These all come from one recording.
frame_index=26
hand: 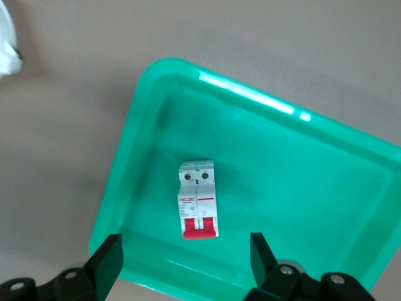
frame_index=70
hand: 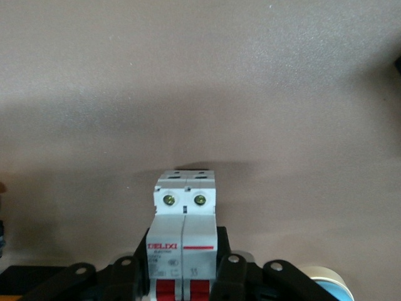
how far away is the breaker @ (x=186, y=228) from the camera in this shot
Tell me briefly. Roughly 13.4 cm from the viewpoint.
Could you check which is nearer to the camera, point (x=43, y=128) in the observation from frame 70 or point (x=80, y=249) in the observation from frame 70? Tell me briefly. That would be point (x=43, y=128) in the observation from frame 70.
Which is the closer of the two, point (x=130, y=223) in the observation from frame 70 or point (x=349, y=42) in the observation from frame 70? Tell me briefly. Point (x=349, y=42) in the observation from frame 70 is the nearer one.
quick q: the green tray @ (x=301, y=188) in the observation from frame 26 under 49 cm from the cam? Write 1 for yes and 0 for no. 1
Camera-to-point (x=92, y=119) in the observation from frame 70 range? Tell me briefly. 18.4 cm from the camera.
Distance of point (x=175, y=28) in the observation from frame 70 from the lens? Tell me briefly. 16.4 cm, roughly.
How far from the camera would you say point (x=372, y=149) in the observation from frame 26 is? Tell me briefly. 25.6 cm or so.
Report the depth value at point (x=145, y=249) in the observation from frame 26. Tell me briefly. Its depth is about 31.6 cm.
